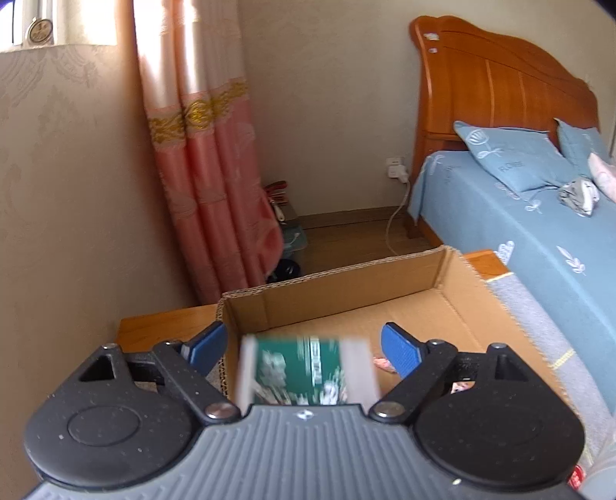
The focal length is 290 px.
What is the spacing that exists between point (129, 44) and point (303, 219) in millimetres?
1104

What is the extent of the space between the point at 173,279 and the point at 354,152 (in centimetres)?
96.5

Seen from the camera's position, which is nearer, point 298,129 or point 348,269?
point 348,269

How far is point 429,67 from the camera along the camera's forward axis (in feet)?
2.82

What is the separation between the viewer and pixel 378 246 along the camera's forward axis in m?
1.28

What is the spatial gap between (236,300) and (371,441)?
21.3 centimetres

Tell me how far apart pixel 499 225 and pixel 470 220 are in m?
0.14

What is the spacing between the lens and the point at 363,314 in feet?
0.99

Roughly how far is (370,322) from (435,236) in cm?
92.7

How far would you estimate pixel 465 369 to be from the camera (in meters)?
0.08

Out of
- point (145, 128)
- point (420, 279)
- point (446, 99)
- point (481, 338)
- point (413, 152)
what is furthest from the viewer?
point (413, 152)

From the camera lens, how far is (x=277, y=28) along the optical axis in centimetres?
81.9

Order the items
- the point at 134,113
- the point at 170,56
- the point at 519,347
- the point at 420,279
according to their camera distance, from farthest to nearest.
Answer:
1. the point at 134,113
2. the point at 170,56
3. the point at 420,279
4. the point at 519,347

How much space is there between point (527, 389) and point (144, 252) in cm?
52.2

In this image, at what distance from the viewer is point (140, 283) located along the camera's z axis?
41.2 cm

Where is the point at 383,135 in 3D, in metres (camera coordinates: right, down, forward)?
(0.355, -0.554, 1.179)

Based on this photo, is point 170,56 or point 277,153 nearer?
point 170,56

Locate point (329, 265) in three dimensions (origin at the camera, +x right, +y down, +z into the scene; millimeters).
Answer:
(106, 29, 1204)

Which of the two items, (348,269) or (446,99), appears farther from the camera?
(446,99)

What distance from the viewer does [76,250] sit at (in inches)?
9.78

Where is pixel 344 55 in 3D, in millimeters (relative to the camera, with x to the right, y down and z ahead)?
(159, -810, 928)

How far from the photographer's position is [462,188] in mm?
867

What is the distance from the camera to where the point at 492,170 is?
2.833 feet
